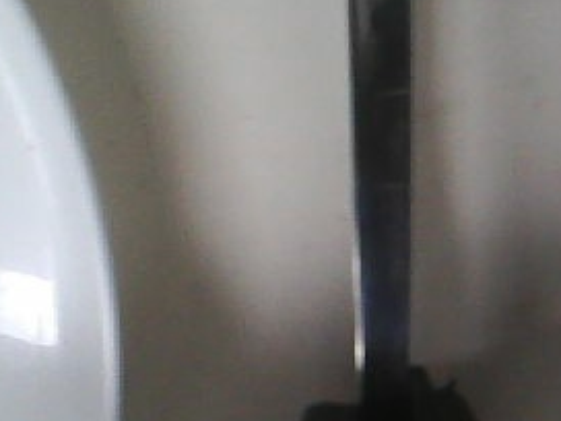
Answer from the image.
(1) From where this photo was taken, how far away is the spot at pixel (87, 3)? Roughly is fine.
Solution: Approximately 13 centimetres
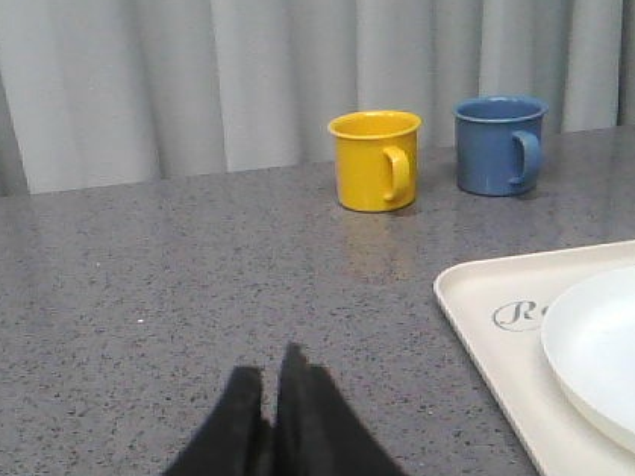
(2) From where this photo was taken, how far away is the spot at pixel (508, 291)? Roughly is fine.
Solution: Approximately 48 centimetres
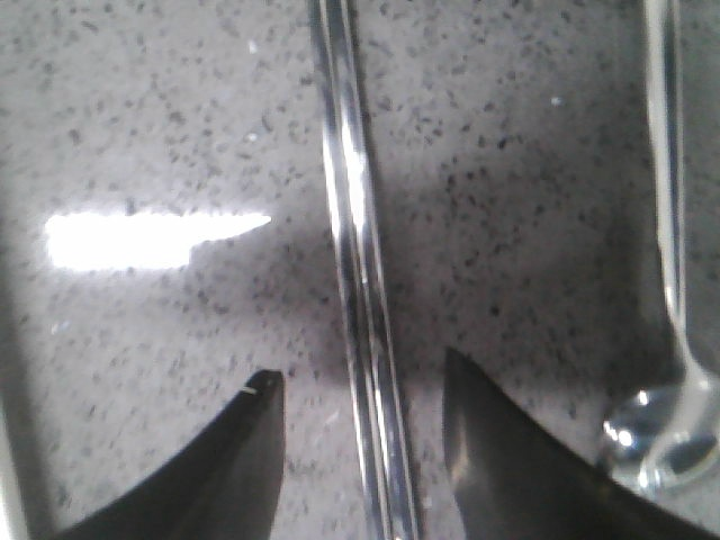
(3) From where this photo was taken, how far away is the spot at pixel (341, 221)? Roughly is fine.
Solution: Approximately 14 centimetres
